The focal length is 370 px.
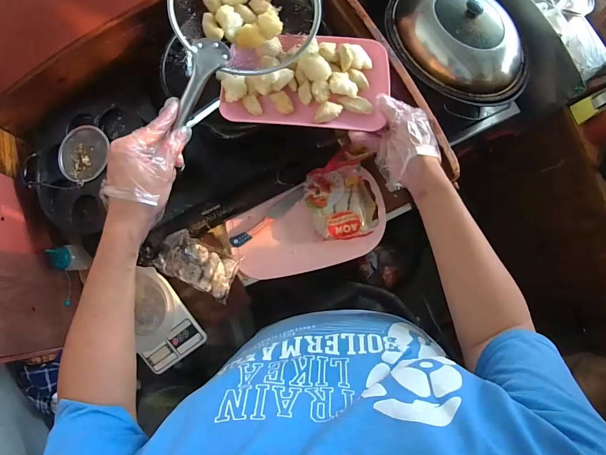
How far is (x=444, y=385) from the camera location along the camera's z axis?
0.27 m

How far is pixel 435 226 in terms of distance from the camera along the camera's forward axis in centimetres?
43.3

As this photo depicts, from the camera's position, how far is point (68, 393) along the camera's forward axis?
1.061 ft

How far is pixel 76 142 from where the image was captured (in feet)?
2.06

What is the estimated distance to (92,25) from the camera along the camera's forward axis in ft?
1.77

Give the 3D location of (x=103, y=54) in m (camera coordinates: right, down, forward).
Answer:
(-0.406, -0.359, 0.612)

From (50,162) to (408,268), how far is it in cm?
93.6

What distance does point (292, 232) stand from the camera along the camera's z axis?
0.77m

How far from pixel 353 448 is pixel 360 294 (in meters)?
0.42

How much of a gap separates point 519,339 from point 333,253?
0.48 metres

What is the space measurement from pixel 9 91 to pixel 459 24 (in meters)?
0.93

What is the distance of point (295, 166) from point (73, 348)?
0.53 metres

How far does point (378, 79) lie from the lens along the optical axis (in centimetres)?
47.7

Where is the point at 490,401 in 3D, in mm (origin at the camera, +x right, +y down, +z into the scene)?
(154, 140, 242)

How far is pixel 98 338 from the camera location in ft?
1.11

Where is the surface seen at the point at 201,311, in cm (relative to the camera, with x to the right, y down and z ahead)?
(-21.3, 18.0, 74.1)

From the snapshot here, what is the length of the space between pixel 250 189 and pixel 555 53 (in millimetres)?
787

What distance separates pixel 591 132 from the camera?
75.3 cm
